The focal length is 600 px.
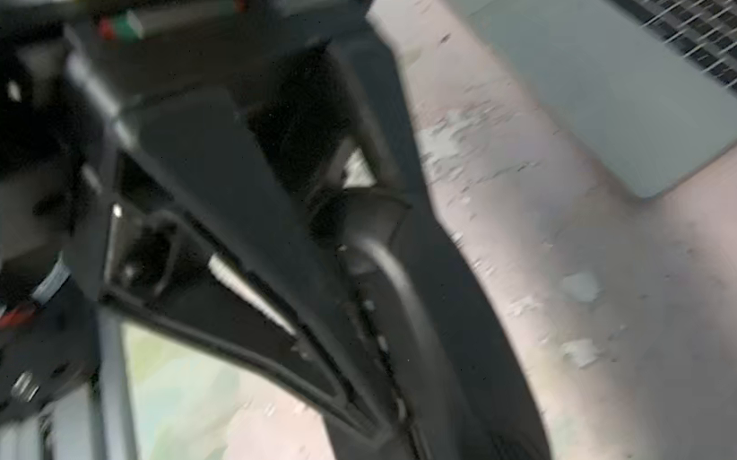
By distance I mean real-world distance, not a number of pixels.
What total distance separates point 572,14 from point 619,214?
0.17m

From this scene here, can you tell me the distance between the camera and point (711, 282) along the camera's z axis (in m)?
0.29

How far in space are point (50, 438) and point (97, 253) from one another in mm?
316

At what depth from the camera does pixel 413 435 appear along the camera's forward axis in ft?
0.42

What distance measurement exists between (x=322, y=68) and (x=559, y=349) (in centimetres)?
22.7

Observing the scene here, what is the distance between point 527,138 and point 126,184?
30.7 cm

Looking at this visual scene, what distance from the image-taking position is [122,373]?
419mm

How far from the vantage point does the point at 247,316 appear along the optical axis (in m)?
0.15

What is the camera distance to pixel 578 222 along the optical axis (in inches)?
13.37

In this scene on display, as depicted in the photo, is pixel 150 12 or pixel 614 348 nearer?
pixel 150 12

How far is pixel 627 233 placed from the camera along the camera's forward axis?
1.061 feet

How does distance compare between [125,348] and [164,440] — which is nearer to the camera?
[164,440]

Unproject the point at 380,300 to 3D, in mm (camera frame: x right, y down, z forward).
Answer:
(4, 13, 123)

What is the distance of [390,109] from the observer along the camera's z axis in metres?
0.13

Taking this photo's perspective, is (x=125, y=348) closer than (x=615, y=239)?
No

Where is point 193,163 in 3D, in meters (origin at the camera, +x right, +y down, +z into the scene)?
(-0.029, -0.011, 0.114)

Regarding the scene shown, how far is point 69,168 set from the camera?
13.6 cm

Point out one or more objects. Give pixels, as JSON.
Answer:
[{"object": "black mouse", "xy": [458, 356]}]
